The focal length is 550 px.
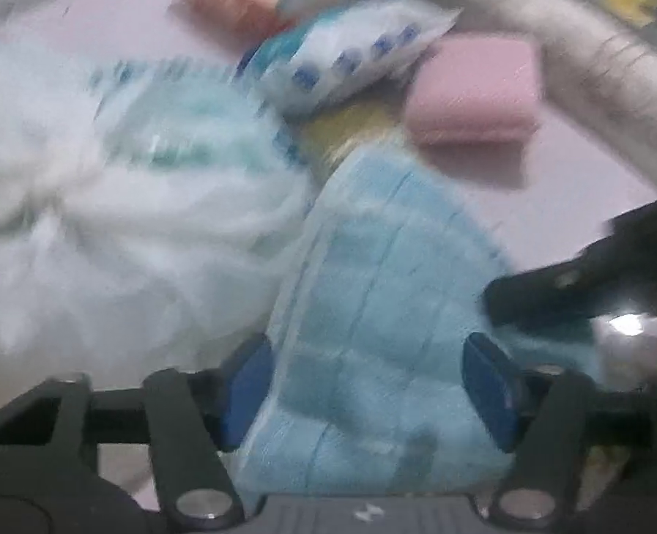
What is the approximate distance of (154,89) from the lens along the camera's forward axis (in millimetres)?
243

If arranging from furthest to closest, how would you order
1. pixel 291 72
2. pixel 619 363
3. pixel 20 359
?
pixel 291 72 > pixel 619 363 > pixel 20 359

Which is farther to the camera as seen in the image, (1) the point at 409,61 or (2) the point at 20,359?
(1) the point at 409,61

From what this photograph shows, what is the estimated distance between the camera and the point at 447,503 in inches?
2.51

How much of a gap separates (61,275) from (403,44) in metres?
0.238

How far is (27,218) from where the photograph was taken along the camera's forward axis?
181 mm

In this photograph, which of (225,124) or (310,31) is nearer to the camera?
(225,124)

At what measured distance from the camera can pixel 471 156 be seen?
31.4 cm

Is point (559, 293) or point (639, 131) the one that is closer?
point (559, 293)

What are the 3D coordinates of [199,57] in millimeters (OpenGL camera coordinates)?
(-105, 164, -403)

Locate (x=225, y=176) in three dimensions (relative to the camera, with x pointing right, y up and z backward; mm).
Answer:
(-41, 35, -210)

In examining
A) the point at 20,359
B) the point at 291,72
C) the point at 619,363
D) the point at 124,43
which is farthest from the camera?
the point at 124,43

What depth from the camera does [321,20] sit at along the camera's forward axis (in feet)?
0.984

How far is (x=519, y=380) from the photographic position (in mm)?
105

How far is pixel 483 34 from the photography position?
1.157ft

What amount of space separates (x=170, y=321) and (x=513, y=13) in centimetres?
30.1

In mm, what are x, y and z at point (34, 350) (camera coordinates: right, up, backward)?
(-99, -29, -164)

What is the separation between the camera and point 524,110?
0.287 meters

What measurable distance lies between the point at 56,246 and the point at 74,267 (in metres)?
0.011

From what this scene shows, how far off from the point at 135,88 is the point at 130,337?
0.127 meters

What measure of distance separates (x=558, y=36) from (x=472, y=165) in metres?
0.113

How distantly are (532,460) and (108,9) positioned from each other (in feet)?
1.805

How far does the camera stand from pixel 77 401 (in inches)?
3.56
